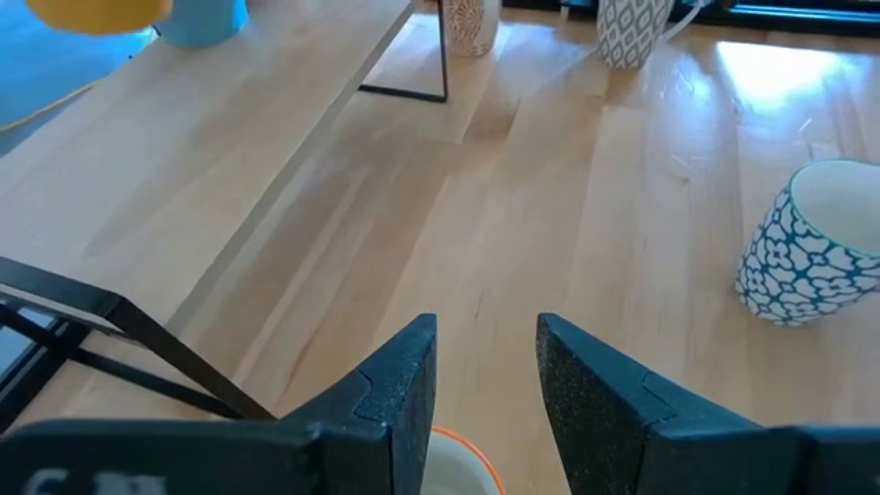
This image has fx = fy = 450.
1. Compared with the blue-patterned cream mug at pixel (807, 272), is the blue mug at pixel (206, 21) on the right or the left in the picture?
Left
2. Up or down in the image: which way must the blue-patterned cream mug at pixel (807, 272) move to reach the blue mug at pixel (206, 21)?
Up
